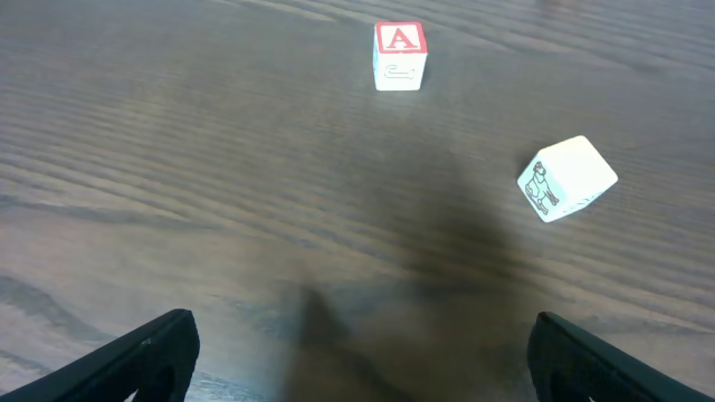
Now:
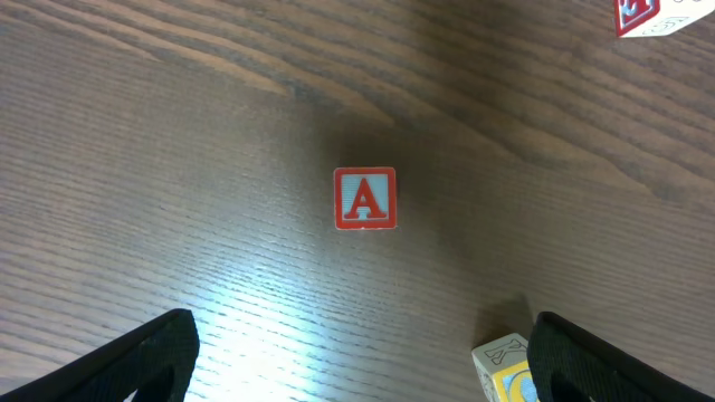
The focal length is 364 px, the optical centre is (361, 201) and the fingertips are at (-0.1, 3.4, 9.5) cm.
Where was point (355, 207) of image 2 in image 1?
[393, 42]
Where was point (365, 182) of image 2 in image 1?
[399, 29]
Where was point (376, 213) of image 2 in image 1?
[410, 45]
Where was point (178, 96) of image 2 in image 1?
[255, 23]
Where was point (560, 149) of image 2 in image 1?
[546, 46]
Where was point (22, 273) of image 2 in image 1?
[107, 125]
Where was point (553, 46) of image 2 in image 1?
out of view
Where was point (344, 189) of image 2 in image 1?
[383, 33]
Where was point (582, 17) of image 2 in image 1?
out of view
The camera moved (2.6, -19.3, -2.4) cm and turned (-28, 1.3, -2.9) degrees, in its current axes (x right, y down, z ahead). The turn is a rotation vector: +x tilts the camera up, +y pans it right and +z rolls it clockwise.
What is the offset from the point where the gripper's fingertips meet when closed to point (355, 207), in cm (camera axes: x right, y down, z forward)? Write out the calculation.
In image 1: (393, 42)
Lens distortion: small
With the camera's turn undone = (393, 42) rotated by (28, -1.3, 2.9) degrees = (415, -254)
Parallax in y = -254 − 207 = -461 px
Pixels from centre = -254 − 201 = -455 px
Depth = (focal length × move down − pixels from centre × move ahead) / parallax = (364 × (-19.3) − (-455) × (-2.4)) / (-461) = (-7025.2 − 1092) / (-461) = -8117.2 / (-461) = 17.6 cm
Right of the camera = (x − centre x) × depth / focal length = (355 − 361) × 17.6 / 364 = -0.3 cm
Down from the camera = (y − centre y) × depth / focal length = (207 − 201) × 17.6 / 364 = 0.3 cm
From the fingertips = (right, down, depth) − fingertips = (-0.3, 0.3, 17.6) − (-0.1, 3.4, 9.5) = (-0.2, -3.1, 8.1) cm
Is that point where the fingertips would close? no
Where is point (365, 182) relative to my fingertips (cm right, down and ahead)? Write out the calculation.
In image 1: (399, 29)
Lens distortion: small
With the camera's turn undone = (399, 29) rotated by (28, -1.3, 2.9) degrees = (427, -282)
Parallax in y = -282 − 182 = -464 px
Pixels from centre = -282 − 201 = -483 px
Depth = (focal length × move down − pixels from centre × move ahead) / parallax = (364 × (-19.3) − (-483) × (-2.4)) / (-464) = (-7025.2 − 1159.2) / (-464) = -8184.4 / (-464) = 17.6 cm
Right of the camera = (x − centre x) × depth / focal length = (365 − 361) × 17.6 / 364 = 0.2 cm
Down from the camera = (y − centre y) × depth / focal length = (182 − 201) × 17.6 / 364 = -0.9 cm
From the fingertips = (right, down, depth) − fingertips = (0.2, -0.9, 17.6) − (-0.1, 3.4, 9.5) = (0.3, -4.3, 8.1) cm
Is that point where the fingertips would close? no
